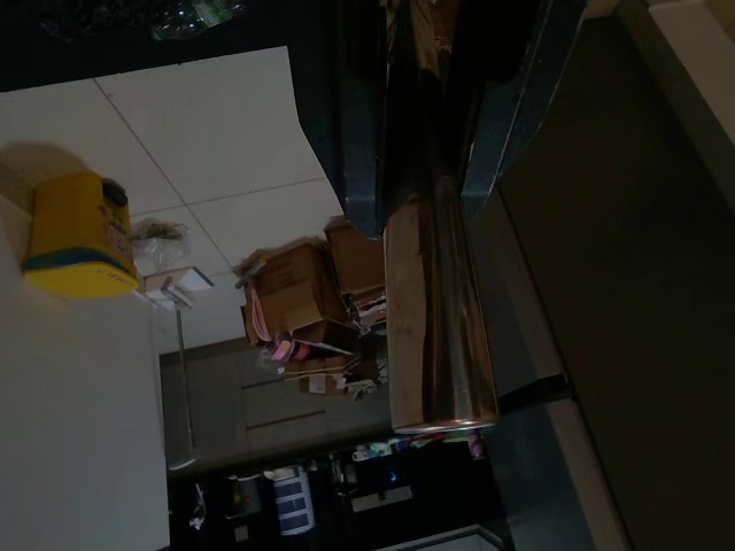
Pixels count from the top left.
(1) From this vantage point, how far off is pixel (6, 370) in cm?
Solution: About 86.8 cm.
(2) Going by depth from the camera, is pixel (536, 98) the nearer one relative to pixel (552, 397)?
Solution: Yes.
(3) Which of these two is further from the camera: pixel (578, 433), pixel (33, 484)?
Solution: Pixel (33, 484).
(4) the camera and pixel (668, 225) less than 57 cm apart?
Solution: No.
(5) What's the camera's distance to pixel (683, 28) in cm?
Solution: About 86.2 cm.
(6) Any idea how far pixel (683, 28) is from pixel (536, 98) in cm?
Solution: About 108.6 cm.
